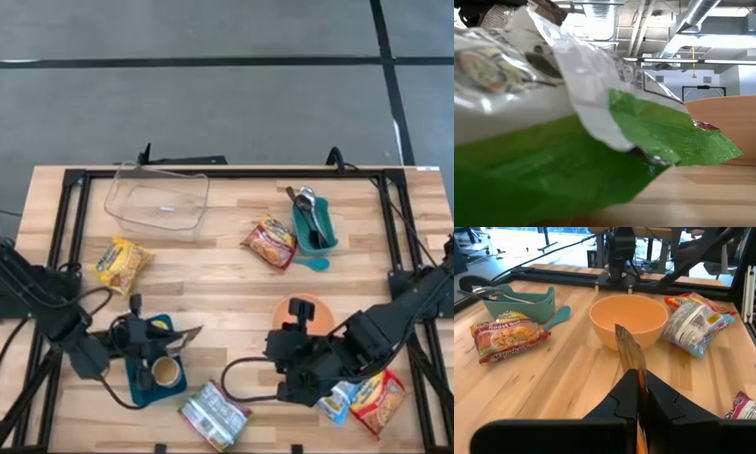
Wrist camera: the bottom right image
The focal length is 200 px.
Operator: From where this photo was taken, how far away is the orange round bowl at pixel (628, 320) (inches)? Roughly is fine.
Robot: ~18in
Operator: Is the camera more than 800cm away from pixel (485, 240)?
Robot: no
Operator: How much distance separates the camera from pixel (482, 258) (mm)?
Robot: ~3983mm
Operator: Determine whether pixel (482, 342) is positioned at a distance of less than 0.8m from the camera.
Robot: yes
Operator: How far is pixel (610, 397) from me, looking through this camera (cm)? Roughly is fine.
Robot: ~7cm
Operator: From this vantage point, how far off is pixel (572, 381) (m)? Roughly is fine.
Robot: ~0.35m
